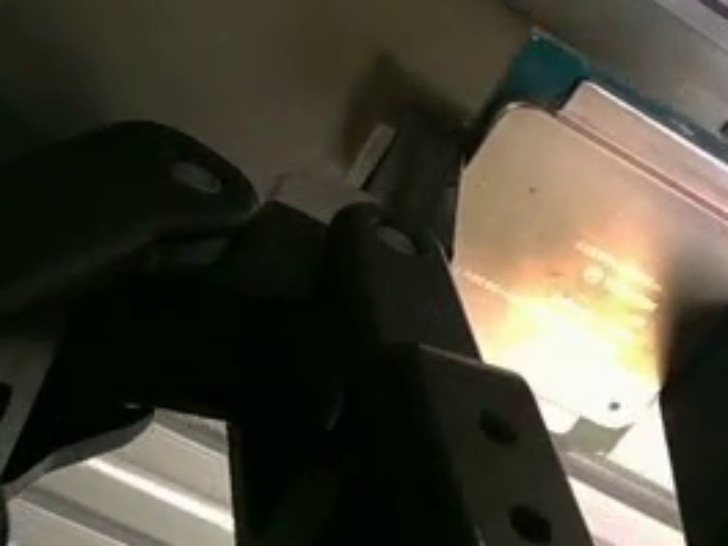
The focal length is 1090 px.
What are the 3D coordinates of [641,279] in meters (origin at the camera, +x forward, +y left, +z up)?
(0.141, -0.037, -0.001)

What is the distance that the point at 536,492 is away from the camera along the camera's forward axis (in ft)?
0.264

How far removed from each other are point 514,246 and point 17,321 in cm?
7.0

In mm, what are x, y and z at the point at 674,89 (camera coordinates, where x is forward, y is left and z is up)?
(185, -54, 32)

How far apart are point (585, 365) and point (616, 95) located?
3.9cm

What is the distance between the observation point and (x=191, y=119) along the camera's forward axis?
0.212 metres

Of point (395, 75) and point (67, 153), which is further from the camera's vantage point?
point (395, 75)

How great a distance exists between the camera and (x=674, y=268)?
140 mm

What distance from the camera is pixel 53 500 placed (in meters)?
0.279

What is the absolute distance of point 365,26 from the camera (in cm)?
19.8

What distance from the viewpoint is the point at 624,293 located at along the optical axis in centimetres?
14.2

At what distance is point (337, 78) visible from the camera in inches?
8.02

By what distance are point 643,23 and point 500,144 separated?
61mm

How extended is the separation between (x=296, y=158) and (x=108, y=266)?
0.119m

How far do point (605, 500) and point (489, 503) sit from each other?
189 millimetres

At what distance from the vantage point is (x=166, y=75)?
20.9 cm

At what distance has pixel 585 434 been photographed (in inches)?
6.36

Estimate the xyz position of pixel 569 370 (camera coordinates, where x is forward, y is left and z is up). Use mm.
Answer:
(149, -29, -14)

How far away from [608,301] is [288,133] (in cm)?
8.7

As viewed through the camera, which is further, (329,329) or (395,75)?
(395,75)
